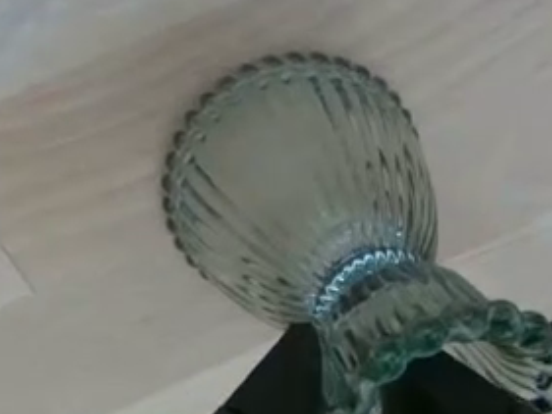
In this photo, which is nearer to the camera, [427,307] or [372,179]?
[427,307]

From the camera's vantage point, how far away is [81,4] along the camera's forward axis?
133 mm

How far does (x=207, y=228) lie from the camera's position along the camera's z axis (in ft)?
0.457

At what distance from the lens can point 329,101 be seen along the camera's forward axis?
0.456 ft

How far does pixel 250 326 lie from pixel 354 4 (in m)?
0.088

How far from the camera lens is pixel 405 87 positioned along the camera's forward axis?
155 mm

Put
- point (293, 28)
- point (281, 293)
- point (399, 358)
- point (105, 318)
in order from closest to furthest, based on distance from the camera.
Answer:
point (399, 358), point (281, 293), point (293, 28), point (105, 318)

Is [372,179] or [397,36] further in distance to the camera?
[397,36]

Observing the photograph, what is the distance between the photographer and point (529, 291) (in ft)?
0.628

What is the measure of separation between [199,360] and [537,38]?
0.122m

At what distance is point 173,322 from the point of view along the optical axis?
17.0 centimetres

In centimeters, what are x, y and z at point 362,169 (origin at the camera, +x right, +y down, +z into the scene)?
(1.8, -0.8, 13.0)

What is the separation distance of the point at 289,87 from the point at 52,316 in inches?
3.31

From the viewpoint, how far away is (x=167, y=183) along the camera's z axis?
0.150 m

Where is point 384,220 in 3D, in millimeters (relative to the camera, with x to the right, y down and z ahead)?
(21, 3, 123)

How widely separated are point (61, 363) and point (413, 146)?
108mm

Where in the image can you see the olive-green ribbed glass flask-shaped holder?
(301,187)

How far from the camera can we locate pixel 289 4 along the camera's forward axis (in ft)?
0.464
